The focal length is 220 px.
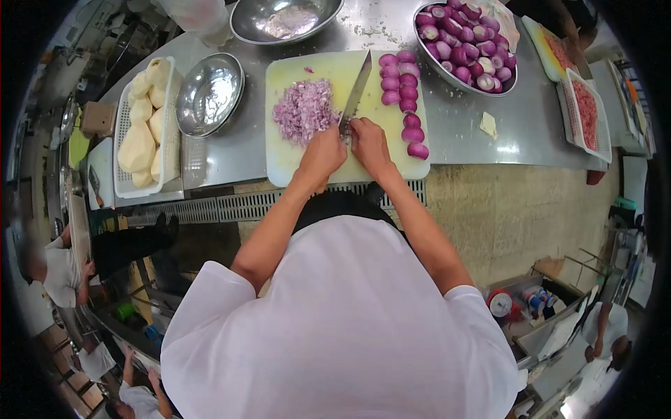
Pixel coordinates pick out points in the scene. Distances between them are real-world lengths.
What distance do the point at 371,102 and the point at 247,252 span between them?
1.385 feet

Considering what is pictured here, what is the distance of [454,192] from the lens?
139.7cm

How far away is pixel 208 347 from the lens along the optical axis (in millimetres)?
140

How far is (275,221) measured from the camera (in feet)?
1.148

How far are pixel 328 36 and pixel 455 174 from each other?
1.300 m

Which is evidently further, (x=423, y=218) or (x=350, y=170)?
(x=350, y=170)

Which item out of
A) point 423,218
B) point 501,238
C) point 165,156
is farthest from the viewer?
point 501,238

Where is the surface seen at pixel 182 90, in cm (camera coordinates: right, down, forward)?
(-46.1, -35.7, 44.9)

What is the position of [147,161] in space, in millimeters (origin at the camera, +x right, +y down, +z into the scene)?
(-570, -146, 452)

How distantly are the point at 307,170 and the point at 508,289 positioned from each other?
2.048 m

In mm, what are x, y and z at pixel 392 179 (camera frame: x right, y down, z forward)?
(110, -57, 398)

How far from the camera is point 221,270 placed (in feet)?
0.903

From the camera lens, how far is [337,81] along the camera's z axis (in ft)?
1.498

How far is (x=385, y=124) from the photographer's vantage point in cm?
46.2

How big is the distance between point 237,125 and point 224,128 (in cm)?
5.2

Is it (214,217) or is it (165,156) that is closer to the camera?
(165,156)

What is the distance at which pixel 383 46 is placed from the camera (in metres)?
0.456

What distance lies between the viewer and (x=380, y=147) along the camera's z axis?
1.309 ft

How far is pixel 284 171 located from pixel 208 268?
29.6cm

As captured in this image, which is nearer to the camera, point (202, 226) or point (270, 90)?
point (270, 90)

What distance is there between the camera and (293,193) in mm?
357

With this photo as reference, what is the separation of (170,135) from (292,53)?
1.391 feet

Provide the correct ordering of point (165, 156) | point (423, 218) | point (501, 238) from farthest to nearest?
point (501, 238) > point (165, 156) > point (423, 218)
